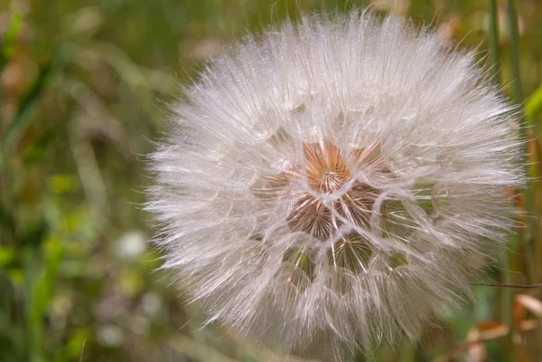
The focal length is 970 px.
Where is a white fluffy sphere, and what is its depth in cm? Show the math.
Location: (335, 184)
Edge pixels: (162, 249), (514, 113)
Size in the image = sqrt((514 - 162)^2 + (249 - 113)^2) = 377 px
Real size ≈ 7.5 cm
Depth = focal length * real size / size in the image = 970 * 7.5 / 377 = 19.3 cm
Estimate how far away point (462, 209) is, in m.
0.187
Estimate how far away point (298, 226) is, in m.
0.194
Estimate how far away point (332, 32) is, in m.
0.198
